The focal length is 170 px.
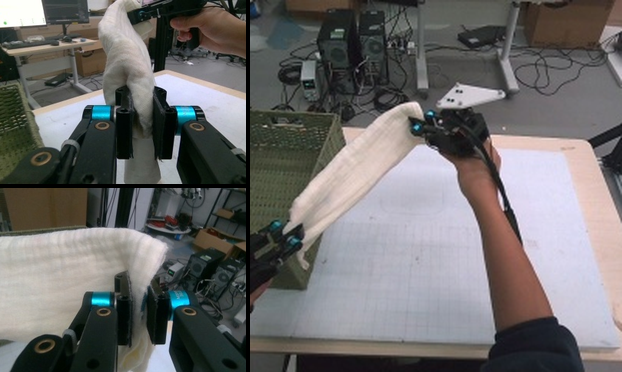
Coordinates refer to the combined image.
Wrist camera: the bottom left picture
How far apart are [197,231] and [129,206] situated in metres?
2.09

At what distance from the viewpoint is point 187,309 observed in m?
0.07

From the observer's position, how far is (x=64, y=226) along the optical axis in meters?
1.83

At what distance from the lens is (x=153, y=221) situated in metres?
2.82

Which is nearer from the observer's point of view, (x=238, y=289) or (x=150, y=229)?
(x=238, y=289)

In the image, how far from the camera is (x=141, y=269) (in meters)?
0.10

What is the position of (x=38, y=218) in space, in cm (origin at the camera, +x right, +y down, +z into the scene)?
(-84.0, -61.8, 163.4)

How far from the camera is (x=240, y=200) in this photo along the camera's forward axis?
2601mm

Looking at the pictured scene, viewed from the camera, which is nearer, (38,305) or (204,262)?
(38,305)

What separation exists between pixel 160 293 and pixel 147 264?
21mm

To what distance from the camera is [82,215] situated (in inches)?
74.38

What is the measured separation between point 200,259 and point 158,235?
56.29 inches

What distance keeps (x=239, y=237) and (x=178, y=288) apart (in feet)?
5.91

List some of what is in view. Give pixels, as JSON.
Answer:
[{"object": "towel", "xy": [43, 279]}]

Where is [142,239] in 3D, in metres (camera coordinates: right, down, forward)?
(0.012, -0.024, 0.100)

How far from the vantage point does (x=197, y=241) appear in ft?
8.21

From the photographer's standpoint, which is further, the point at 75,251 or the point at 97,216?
the point at 97,216

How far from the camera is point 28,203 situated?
1.50 metres
